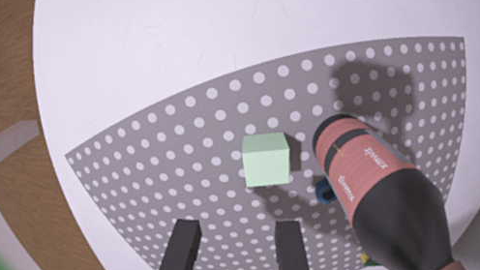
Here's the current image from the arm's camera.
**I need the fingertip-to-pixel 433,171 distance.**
291 millimeters.

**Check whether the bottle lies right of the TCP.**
Yes.

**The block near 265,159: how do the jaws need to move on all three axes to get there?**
20 millimeters to the right, 18 millimeters up, 58 millimeters forward.

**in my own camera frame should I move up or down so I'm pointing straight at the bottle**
Up.

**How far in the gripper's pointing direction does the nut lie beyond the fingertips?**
92 millimeters.

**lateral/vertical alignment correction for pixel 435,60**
218 millimeters to the right, 126 millimeters up.

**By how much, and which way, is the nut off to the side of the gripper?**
96 millimeters to the right.

